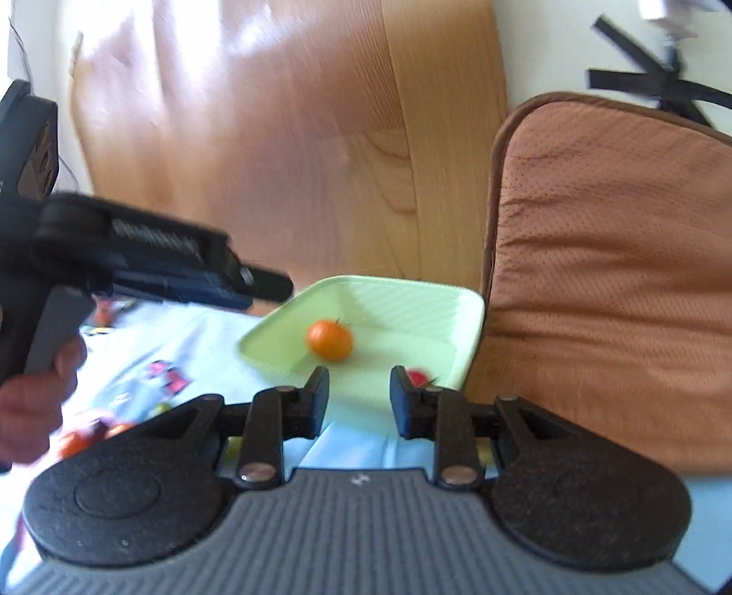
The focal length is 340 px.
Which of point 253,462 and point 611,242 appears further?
point 611,242

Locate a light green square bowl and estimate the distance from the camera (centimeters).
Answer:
(412,298), 33.6 centimeters

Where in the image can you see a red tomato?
(417, 378)

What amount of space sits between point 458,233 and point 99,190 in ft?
2.209

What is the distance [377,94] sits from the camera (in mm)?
255

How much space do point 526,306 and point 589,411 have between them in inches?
4.70

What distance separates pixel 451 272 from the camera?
328 millimetres

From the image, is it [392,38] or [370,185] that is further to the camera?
[370,185]

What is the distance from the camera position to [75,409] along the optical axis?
0.820ft

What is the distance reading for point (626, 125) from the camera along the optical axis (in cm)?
17.9

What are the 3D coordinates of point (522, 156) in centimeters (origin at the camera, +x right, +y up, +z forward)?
(13.4, 11.1, 23.6)

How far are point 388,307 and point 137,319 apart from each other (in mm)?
359

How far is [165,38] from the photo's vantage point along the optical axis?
0.300 m

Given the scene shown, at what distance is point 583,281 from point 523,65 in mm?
192

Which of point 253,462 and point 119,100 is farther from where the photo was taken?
point 119,100

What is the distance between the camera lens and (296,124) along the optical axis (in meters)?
0.299

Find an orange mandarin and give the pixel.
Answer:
(330,340)

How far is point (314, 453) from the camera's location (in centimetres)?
21.3

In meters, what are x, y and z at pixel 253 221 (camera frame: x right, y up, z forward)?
(-0.124, 0.088, 0.394)

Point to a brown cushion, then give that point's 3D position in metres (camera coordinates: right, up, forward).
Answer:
[613, 275], at (0.226, 0.017, 0.237)

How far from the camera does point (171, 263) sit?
10.6 centimetres
